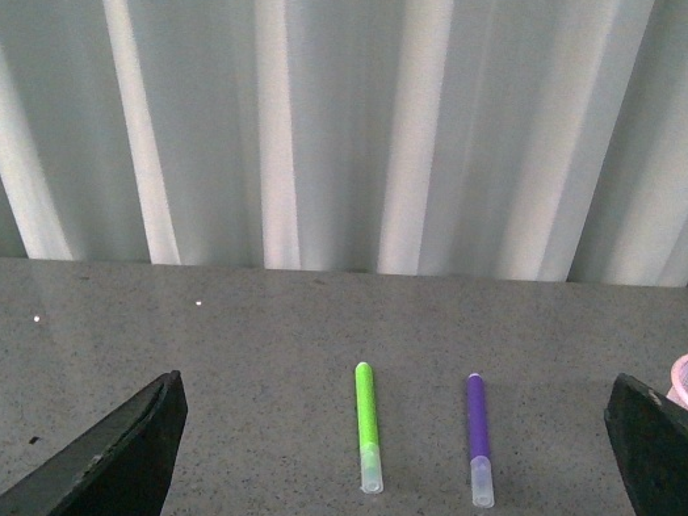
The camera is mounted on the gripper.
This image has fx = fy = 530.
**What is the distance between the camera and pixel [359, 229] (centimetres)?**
68.2 cm

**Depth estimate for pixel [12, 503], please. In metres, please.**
0.063 m

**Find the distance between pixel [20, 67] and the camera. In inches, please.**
21.9 in

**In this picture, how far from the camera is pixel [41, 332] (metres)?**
0.536 m

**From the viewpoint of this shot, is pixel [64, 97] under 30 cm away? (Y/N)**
N

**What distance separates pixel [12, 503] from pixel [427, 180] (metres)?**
0.565 m

